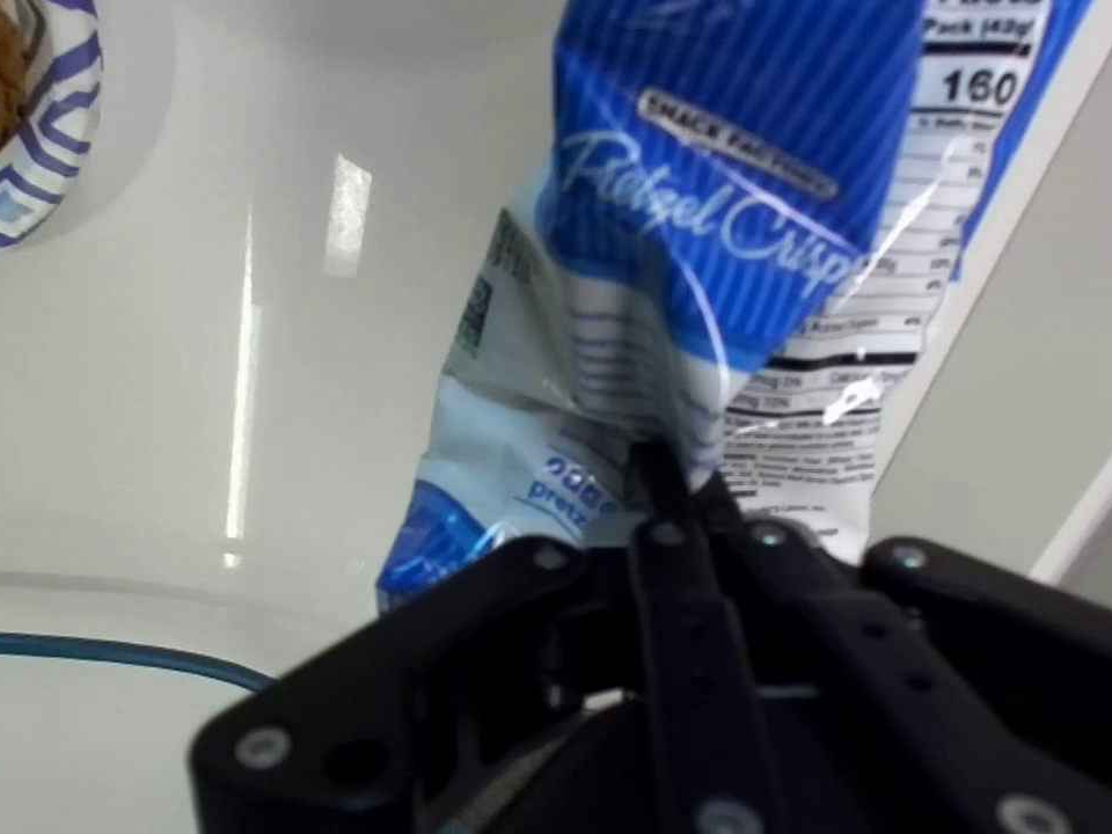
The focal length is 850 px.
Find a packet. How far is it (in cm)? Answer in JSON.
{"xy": [718, 270], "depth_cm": 12.0}
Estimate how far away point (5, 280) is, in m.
0.299
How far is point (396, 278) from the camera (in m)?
0.338
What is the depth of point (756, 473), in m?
0.149
